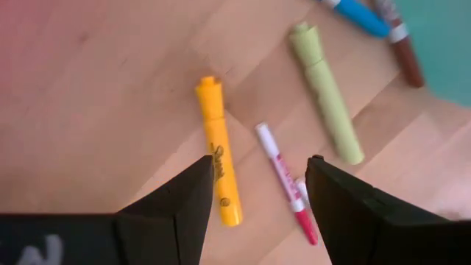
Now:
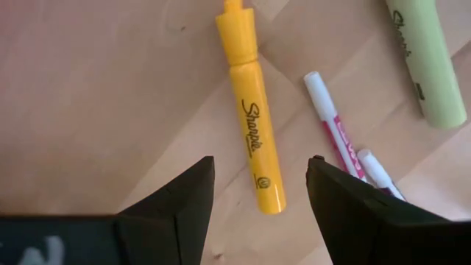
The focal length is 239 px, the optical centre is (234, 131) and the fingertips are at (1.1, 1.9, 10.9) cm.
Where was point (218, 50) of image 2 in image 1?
[196, 107]
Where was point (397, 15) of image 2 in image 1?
[315, 91]
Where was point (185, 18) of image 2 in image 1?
[174, 84]
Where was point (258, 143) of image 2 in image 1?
[222, 173]
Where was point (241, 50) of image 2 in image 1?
[212, 110]
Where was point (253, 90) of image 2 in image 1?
[220, 137]
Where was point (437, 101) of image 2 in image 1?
[344, 147]
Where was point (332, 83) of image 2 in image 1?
[276, 132]
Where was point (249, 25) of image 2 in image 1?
[218, 94]
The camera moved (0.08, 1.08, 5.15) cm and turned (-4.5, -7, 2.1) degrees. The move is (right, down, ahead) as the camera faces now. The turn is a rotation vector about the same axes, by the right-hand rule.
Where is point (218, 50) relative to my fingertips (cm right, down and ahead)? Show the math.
Same point in image 1: (196, 107)
Lens distortion: small
Corrected for the turn = (196, 107) rotated by (4.5, 7, -2.1) degrees = (224, 89)
Disparity in y = 89 - 50 = 39 px
Pixels from centre = 89 - 131 = -42 px
Depth = (focal length * move down - pixels from centre * move ahead) / disparity = (239 * 1.08 - (-42) * 5.15) / 39 = (258.12 - (-216.3)) / 39 = 474.42 / 39 = 12.2 cm
Right of the camera = (x - centre x) * depth / focal length = (218 - 234) * 12.2 / 239 = -0.8 cm
Down from the camera = (y - centre y) * depth / focal length = (50 - 131) * 12.2 / 239 = -4.1 cm
Offset = (right, down, depth) - fingertips = (-0.8, -4.1, 12.2) - (1.1, 1.9, 10.9) = (-1.9, -6.0, 1.3) cm
Between the fingers? no
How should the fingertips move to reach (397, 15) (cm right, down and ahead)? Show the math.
Same point in image 1: (315, 91)
Lens distortion: small
Corrected for the turn = (315, 91) rotated by (4.5, 7, -2.1) degrees = (349, 65)
Disparity in y = 65 - 15 = 50 px
Pixels from centre = 65 - 131 = -66 px
Depth = (focal length * move down - pixels from centre * move ahead) / disparity = (239 * 1.08 - (-66) * 5.15) / 50 = (258.12 - (-339.9)) / 50 = 598.02 / 50 = 12.0 cm
Right of the camera = (x - centre x) * depth / focal length = (397 - 234) * 12.0 / 239 = 8.2 cm
Down from the camera = (y - centre y) * depth / focal length = (15 - 131) * 12.0 / 239 = -5.8 cm
Offset = (right, down, depth) - fingertips = (8.2, -5.8, 12.0) - (1.1, 1.9, 10.9) = (7.1, -7.7, 1.1) cm
Between the fingers? no
